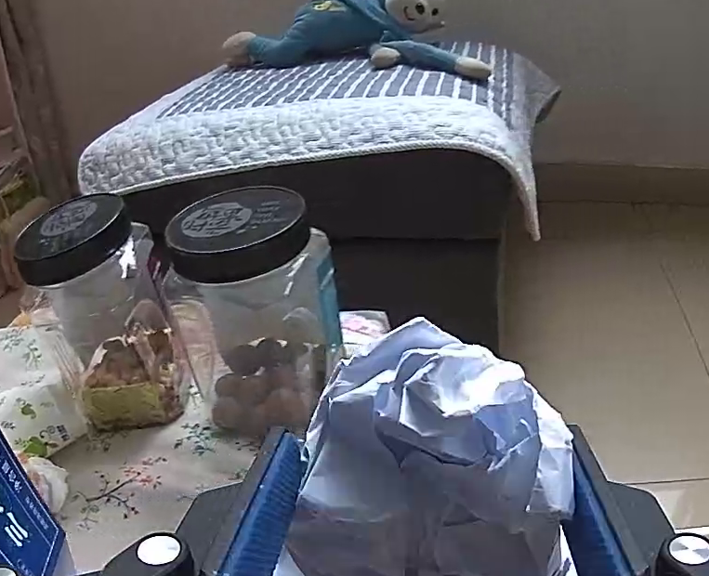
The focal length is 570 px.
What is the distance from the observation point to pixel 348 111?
0.624 meters

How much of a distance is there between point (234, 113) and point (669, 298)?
755mm

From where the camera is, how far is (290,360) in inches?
14.64

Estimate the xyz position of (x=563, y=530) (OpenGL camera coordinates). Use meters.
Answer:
(0.040, -0.048, -0.101)

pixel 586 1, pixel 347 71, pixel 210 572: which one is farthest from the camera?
pixel 586 1

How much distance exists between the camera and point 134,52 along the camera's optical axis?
3.948 ft

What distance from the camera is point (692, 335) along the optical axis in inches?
31.45

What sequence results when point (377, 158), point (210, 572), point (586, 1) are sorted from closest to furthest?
point (210, 572)
point (377, 158)
point (586, 1)

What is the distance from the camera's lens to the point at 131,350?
1.306 ft

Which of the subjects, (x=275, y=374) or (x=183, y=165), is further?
(x=183, y=165)

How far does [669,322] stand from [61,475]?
2.851ft

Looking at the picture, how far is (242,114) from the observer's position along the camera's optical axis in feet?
2.204

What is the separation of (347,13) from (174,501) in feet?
2.479

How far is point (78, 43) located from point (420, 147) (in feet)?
3.584

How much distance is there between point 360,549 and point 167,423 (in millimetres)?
348

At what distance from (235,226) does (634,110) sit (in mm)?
1042

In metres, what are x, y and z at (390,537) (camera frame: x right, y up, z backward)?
(0.007, -0.054, -0.116)

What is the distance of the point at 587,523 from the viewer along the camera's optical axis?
0.281 ft

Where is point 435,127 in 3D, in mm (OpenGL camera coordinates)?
(80, 165, -570)

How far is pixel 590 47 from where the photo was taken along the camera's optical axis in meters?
1.026

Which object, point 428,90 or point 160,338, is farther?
point 428,90

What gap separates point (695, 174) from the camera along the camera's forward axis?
111.0 cm

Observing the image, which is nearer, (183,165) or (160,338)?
(160,338)
